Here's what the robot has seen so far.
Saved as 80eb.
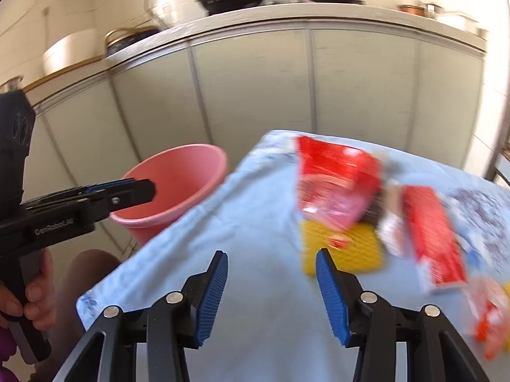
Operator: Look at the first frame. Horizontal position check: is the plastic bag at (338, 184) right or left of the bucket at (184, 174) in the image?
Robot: Right
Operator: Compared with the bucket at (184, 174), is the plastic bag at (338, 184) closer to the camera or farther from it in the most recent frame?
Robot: Closer
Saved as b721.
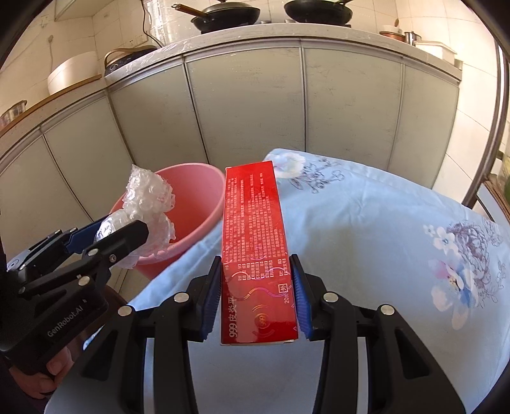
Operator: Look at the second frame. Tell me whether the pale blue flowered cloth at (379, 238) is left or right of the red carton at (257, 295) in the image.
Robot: Right
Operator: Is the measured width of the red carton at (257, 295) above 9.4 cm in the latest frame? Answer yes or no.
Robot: No
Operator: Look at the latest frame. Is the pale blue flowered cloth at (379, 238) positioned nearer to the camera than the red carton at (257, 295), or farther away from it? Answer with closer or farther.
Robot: Farther
